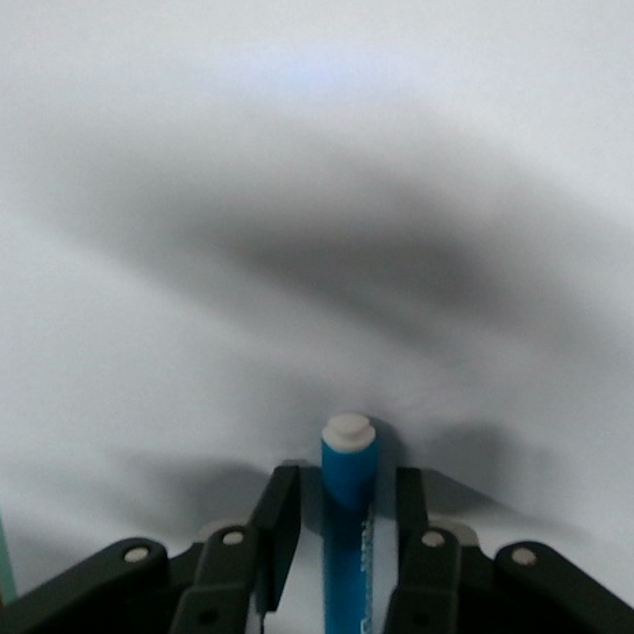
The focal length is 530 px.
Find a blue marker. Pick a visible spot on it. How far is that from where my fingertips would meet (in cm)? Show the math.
Where the fingertips would meet: at (350, 501), depth ≈ 16.4 cm
Blue marker: at (350, 446), depth ≈ 14.4 cm
Ahead = object depth - fingertip depth = 14.4 - 16.4 = -2.0 cm
Right of the fingertips ≈ 0.1 cm
Down from the fingertips ≈ -2.2 cm
Straight-line distance = √(ahead² + right² + down²) = √((-2.0)² + 0.1² + (-2.2)²) = 3.0 cm
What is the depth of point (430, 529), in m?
0.121
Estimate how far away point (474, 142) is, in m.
0.136
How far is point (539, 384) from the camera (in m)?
0.152
